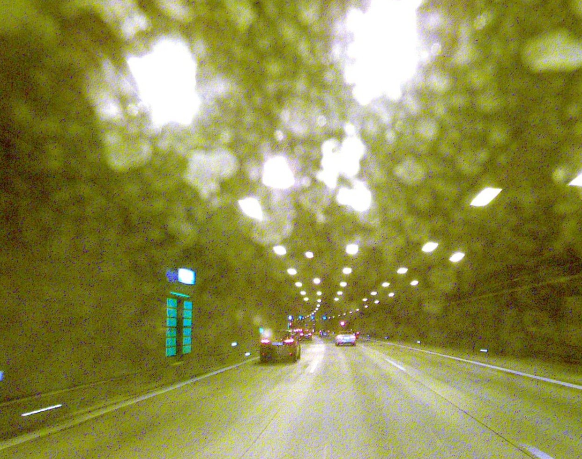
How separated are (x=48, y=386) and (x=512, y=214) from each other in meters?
13.0

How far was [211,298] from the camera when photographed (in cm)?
2264

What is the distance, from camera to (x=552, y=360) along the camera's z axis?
1706cm

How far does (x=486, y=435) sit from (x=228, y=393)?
680 cm

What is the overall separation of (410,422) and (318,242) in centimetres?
1253

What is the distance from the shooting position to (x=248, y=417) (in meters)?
7.61

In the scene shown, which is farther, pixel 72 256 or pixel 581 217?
pixel 581 217

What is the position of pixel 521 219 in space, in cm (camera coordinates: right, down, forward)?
(731, -35, 1401)

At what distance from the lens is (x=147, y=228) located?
15.1 m

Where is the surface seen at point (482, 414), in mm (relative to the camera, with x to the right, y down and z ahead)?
(3308, 3095, 7097)

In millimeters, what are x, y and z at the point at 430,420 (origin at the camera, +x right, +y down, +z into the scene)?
(2305, 3071, 6876)

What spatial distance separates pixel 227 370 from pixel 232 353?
9.57 metres

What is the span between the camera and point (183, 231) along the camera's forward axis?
17.3 metres

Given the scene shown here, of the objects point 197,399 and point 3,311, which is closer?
point 3,311

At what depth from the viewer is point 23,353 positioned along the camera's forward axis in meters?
9.34

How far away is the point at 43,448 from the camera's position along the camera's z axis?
6114mm

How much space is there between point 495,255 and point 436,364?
606 centimetres

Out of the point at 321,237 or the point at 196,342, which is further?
the point at 196,342

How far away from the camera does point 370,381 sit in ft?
41.6

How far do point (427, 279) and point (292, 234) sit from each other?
608 inches

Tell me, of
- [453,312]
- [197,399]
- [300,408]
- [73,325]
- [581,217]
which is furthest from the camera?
[453,312]

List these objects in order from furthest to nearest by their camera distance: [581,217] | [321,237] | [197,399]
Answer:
[321,237] > [581,217] > [197,399]

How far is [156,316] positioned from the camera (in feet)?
51.9
